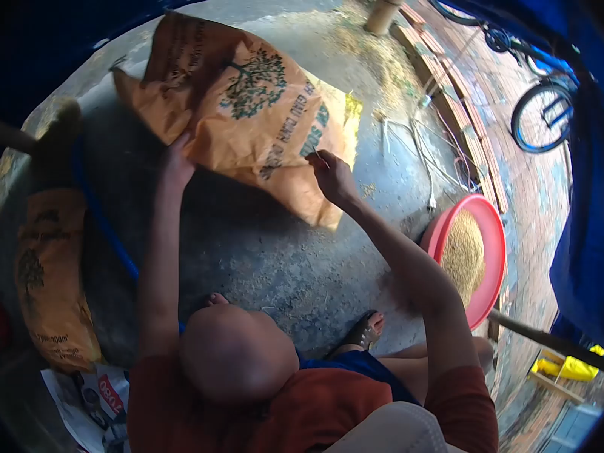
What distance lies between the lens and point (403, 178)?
0.656 meters

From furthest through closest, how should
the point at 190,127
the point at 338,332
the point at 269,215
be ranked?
the point at 338,332 > the point at 269,215 > the point at 190,127

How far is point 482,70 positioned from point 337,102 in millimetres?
1186

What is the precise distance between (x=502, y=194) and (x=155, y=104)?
120.0cm

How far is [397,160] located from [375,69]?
328 millimetres

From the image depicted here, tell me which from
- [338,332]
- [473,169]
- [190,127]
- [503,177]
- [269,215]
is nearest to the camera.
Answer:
[190,127]

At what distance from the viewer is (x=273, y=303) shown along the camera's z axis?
0.556 m

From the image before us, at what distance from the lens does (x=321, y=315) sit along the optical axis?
592 mm

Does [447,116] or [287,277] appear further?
[447,116]

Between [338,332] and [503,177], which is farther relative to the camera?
[503,177]

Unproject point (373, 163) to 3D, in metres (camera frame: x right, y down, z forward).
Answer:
(0.204, -0.179, 0.626)

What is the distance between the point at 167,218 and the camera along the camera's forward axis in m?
0.327

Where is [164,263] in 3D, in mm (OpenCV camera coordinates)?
(-211, 57, 310)

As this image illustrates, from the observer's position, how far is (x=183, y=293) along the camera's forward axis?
443mm

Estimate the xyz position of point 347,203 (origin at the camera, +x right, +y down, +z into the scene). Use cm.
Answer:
(7.3, -3.7, 36.7)

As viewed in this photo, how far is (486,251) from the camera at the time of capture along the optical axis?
692 millimetres

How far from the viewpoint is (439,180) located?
70.7 centimetres

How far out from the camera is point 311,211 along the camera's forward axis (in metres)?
0.506

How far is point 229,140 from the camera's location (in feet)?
1.283

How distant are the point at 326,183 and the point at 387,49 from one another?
70.9cm

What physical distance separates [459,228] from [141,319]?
83.5 cm

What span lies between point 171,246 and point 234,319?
0.676 feet
